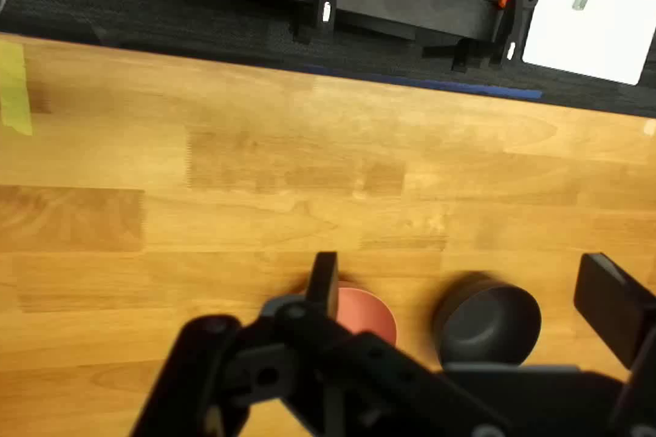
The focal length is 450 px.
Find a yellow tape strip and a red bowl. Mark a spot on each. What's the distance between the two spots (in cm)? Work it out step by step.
Yellow tape strip: at (12, 88), depth ~ 44.0 cm
Red bowl: at (367, 313), depth ~ 63.8 cm
Gap across the image ~ 43.6 cm
Depth gap = 63.8 - 44.0 = 19.8 cm
Straight-line distance = sqrt(gap across the image**2 + depth gap**2) = sqrt(43.6**2 + 19.8**2) = 47.9 cm
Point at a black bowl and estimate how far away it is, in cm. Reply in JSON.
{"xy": [489, 325], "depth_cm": 72.6}
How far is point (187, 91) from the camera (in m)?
0.487
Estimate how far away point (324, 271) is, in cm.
13.9
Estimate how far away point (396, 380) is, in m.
0.084
